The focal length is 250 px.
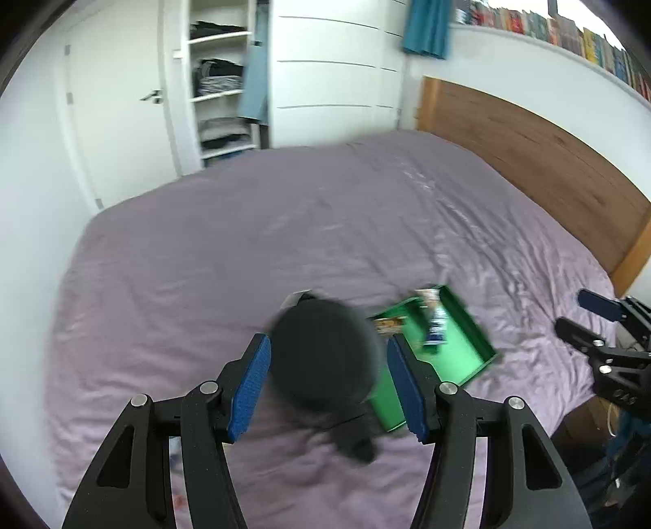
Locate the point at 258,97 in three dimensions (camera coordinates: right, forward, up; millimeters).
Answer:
(-365, 1070, 951)

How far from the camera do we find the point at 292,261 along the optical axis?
23.64 inches

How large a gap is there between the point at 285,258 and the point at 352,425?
40.5 cm

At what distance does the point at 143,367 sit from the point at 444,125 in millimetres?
1770

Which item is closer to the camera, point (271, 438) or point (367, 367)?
point (367, 367)

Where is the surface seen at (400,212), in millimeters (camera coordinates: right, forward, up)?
(234, 747, 193)

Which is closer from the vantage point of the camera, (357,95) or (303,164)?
(303,164)

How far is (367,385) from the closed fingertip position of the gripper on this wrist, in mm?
150

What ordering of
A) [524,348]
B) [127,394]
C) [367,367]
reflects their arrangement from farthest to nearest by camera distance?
[524,348], [127,394], [367,367]

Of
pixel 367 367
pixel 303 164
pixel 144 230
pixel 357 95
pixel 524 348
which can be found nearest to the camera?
pixel 367 367

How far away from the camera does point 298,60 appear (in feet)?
3.159

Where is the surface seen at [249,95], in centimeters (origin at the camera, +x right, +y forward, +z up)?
(-41.4, 105.0, 95.9)

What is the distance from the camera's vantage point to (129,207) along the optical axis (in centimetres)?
76.2

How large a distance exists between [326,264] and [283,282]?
11.4 cm

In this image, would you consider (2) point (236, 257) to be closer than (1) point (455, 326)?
No

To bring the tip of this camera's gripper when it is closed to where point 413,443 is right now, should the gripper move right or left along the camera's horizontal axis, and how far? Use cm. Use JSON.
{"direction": "right", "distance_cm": 15.3}

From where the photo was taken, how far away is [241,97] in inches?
45.42

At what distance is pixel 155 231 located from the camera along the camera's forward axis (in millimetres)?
660

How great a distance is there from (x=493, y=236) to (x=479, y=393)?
0.511m

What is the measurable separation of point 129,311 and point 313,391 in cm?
52.7

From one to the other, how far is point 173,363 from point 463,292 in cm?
67.6

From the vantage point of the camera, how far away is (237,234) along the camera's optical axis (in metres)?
0.651

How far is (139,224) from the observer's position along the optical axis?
687 mm

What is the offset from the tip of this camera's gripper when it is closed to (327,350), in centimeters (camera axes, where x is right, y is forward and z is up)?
(0.1, 12.9, -4.8)

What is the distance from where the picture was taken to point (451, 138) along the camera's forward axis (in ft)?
3.993

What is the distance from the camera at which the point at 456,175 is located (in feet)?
2.837

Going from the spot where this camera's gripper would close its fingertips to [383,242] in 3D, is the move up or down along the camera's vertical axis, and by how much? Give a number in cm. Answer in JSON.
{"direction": "up", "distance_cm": 11.8}
